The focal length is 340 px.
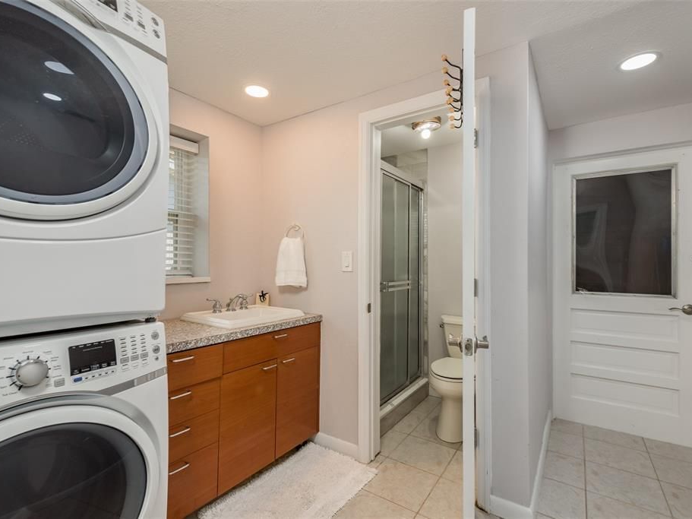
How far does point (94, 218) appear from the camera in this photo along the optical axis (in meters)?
0.83

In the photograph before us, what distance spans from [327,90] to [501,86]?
98 cm

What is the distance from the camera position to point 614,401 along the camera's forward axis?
98.9 inches

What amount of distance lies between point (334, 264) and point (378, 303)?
38 centimetres

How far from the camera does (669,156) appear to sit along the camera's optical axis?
7.60ft

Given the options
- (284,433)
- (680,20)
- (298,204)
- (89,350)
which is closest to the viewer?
(89,350)

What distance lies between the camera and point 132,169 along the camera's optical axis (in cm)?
90

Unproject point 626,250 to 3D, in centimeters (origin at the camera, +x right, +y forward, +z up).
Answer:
(203, 250, 7)

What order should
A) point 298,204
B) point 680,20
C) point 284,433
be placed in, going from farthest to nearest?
point 298,204
point 284,433
point 680,20

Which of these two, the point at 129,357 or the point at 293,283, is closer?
the point at 129,357

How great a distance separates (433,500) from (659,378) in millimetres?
1870

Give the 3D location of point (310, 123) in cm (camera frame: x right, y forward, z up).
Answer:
(-25, 235, 93)

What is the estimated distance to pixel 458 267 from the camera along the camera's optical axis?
302 centimetres

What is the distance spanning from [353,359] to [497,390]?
2.75 feet

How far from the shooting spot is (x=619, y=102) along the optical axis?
86.4 inches

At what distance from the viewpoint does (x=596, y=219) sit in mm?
2588

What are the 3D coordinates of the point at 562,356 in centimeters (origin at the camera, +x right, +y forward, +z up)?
(169, 269, -75)

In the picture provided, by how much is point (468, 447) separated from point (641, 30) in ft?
6.18

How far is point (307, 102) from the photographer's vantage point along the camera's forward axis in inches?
87.1

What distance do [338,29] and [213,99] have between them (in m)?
1.03

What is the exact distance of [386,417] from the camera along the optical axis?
2521mm

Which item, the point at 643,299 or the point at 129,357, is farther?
the point at 643,299

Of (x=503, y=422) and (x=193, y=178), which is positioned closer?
(x=503, y=422)
